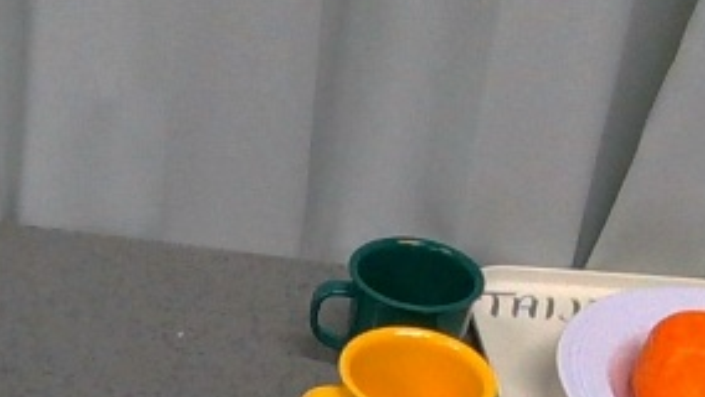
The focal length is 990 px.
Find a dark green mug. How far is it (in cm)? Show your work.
Position in the image: (405, 281)
Endpoints: (310, 298), (483, 280)
Size in the image = √((483 − 310)² + (298 − 280)²) = 174 px
Real size ≈ 9.9 cm
Depth = focal length × real size ÷ size in the image = 990 × 9.9 ÷ 174 = 56.3 cm
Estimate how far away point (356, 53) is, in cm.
62.3
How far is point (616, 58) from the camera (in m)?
0.592
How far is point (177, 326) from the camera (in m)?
0.631
